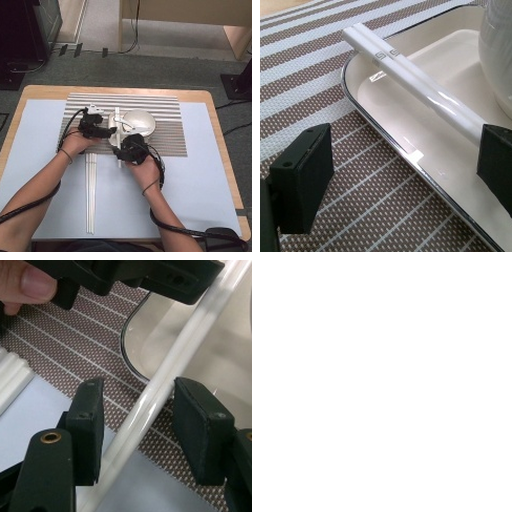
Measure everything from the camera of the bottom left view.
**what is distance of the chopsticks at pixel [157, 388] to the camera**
0.090 m

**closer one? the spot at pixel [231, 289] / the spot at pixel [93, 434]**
The spot at pixel [93, 434]

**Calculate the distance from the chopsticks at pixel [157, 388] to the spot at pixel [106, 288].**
0.041 m

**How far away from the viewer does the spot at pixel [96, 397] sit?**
0.082 m

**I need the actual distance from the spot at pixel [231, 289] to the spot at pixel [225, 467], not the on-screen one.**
0.088 m

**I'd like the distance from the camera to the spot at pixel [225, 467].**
0.072 m

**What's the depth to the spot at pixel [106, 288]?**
0.088 m

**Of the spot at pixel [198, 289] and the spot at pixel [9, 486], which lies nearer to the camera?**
The spot at pixel [9, 486]

